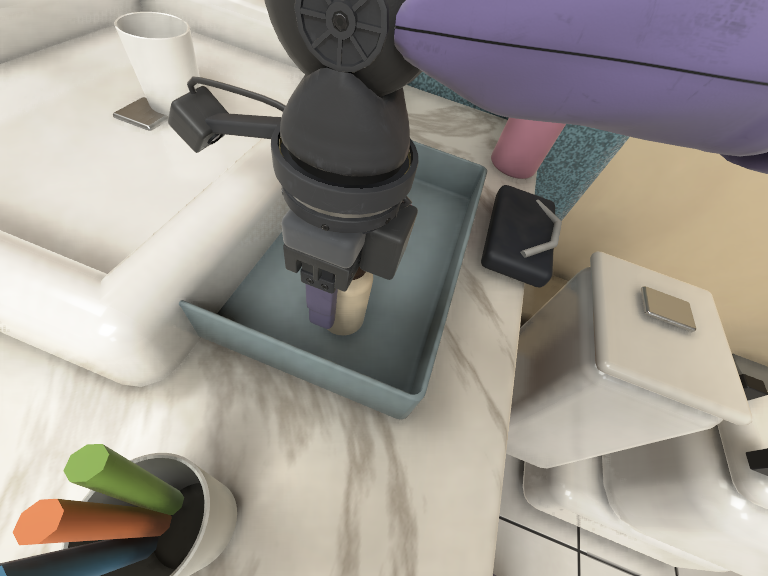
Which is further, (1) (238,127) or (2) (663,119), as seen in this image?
(1) (238,127)

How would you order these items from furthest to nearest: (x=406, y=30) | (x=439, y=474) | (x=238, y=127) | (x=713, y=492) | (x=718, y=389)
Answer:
(x=713, y=492) > (x=718, y=389) > (x=439, y=474) > (x=238, y=127) > (x=406, y=30)

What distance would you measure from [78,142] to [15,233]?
0.427ft

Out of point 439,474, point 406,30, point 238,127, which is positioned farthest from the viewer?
point 439,474

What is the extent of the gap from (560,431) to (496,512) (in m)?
0.538

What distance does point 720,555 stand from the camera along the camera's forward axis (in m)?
0.723

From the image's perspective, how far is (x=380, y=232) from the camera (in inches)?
6.90

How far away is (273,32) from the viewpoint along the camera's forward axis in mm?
497

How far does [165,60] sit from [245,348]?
0.327m

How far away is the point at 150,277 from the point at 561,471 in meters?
1.057

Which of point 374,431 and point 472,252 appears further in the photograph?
point 472,252

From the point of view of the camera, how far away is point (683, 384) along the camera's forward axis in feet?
1.558

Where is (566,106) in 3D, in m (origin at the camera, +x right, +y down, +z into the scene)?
(0.060, -0.059, 0.110)

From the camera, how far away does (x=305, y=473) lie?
0.220 m

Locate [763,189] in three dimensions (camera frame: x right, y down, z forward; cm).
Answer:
(74.8, -19.4, 66.2)

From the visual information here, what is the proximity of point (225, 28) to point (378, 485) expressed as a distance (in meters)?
0.650

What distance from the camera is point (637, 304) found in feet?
1.806

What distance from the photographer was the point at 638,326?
20.60 inches

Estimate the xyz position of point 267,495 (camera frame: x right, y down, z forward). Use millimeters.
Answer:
(-73, 129, 209)

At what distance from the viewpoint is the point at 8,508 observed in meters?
0.186

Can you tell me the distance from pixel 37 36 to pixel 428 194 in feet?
1.765

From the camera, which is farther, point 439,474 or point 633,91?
point 439,474

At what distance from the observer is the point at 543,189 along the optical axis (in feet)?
2.041
